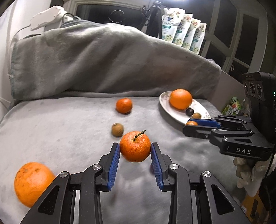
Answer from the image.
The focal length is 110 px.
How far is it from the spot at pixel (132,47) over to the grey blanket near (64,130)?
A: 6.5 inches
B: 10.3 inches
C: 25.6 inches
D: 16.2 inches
B

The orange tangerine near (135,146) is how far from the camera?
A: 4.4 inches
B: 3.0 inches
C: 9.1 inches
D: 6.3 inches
A

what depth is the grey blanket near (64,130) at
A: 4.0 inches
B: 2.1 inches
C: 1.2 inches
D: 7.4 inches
D

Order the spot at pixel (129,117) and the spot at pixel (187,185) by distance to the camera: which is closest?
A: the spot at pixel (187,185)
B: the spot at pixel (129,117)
A

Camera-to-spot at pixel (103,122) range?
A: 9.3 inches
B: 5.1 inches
A

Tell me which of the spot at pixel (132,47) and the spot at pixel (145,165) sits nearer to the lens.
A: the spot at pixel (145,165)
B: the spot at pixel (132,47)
A

